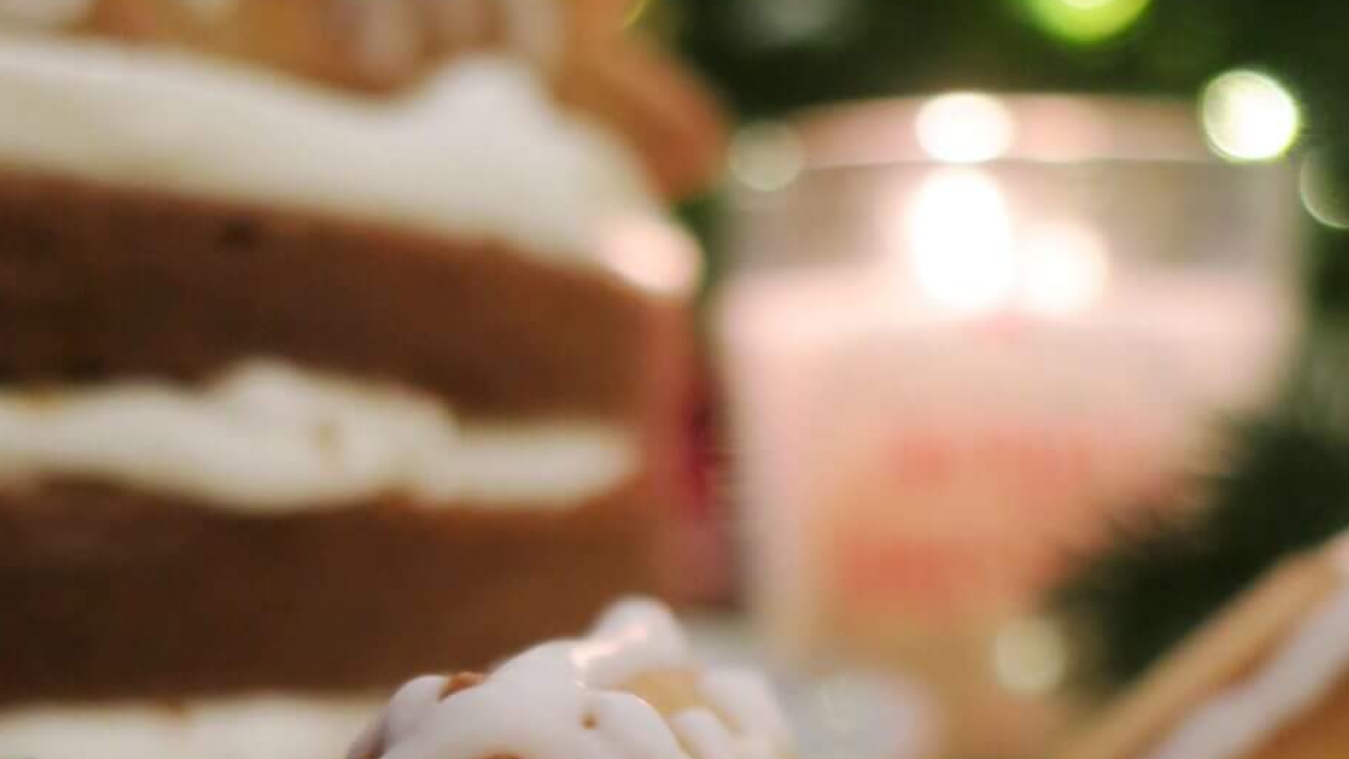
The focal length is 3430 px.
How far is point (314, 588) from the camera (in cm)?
31.5
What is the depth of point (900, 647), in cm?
51.0
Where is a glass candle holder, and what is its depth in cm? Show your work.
Pixel: (980, 370)
Edge pixels: (824, 657), (1123, 101)
Size in pixels = sqrt((1123 - 824)^2 + (657 - 101)^2) = 631 px
Physical size ≈ 9.1 cm
Depth = focal length * physical size / size in pixels = 3430 * 9.1 / 631 = 49.5 cm
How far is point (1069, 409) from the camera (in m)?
0.490
